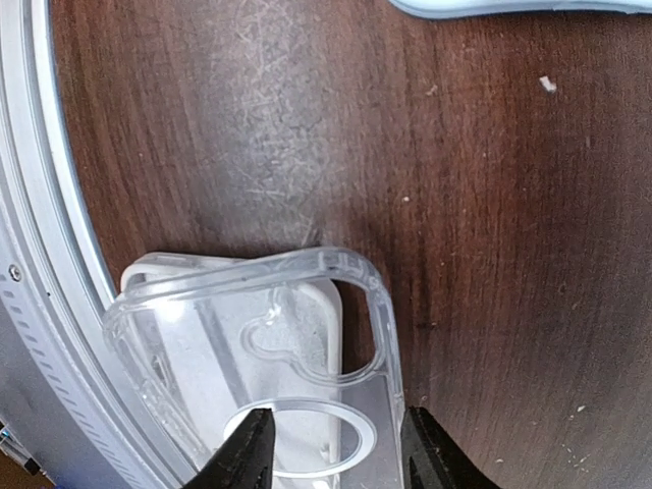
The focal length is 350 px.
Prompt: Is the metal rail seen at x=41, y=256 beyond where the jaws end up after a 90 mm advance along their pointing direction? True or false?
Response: False

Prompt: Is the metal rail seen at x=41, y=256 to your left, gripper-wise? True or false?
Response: True

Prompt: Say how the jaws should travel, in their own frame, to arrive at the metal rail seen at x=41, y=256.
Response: Left by 141 mm / up by 31 mm / forward by 49 mm

